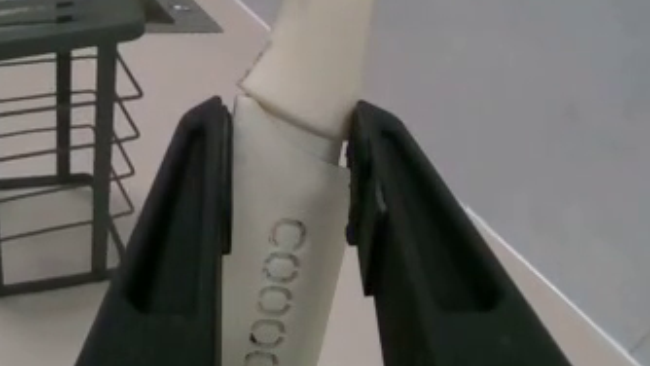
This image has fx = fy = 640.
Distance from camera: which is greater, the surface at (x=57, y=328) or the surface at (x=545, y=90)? surface at (x=545, y=90)
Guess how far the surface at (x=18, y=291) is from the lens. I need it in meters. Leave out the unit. 0.415
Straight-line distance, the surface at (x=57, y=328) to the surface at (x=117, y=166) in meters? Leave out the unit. 0.168
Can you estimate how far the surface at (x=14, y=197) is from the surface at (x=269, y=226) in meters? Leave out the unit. 0.432
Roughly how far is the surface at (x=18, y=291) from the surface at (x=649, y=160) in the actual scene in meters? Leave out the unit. 0.509
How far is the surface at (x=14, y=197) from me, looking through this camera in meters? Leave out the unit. 0.479
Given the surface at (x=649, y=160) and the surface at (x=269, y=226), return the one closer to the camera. surface at (x=269, y=226)
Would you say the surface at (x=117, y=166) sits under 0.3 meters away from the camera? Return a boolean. false
